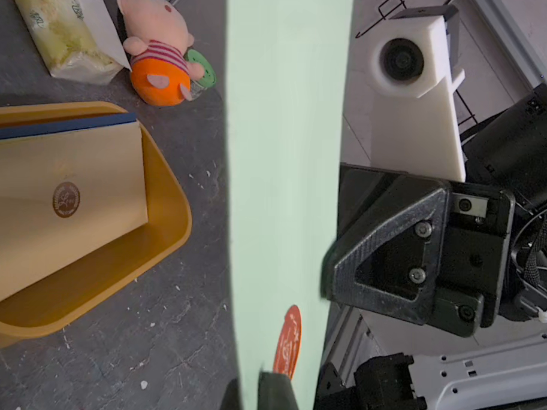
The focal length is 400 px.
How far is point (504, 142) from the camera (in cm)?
23.9
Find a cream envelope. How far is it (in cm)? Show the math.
Pixel: (25, 203)
Endpoints: (23, 137), (42, 277)
Size in pixels = √((42 − 23)² + (277 − 137)²) = 141 px
True size ≈ 10.8 cm
Depth = focal length × true size / size in pixels = 400 × 10.8 / 141 = 30.6 cm
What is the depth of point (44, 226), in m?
0.331
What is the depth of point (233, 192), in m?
0.069
